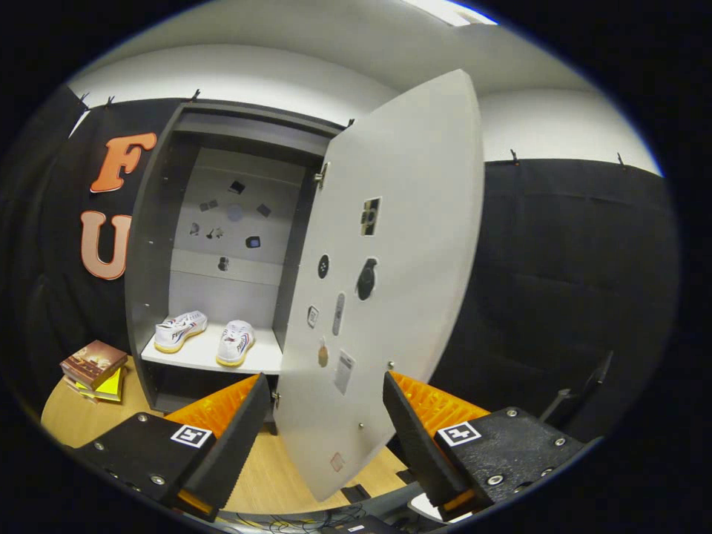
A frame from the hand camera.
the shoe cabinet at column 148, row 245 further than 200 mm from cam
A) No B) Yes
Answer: B) Yes
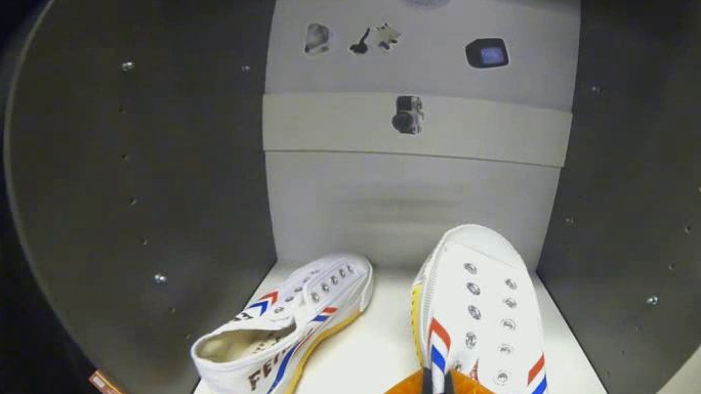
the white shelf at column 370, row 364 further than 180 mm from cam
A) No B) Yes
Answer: B) Yes
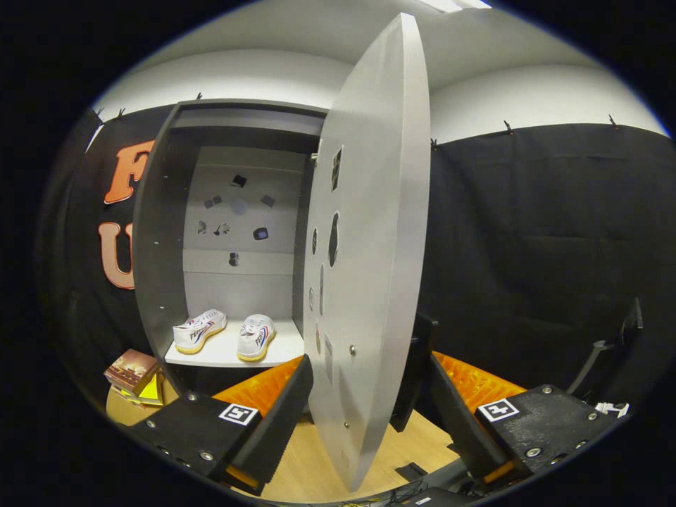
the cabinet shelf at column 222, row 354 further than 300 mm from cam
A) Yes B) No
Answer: A) Yes
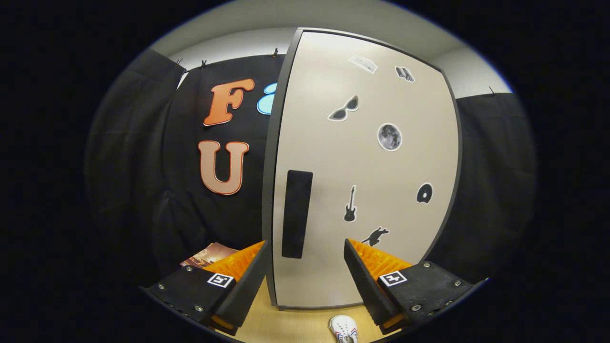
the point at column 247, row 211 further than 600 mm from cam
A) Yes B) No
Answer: A) Yes
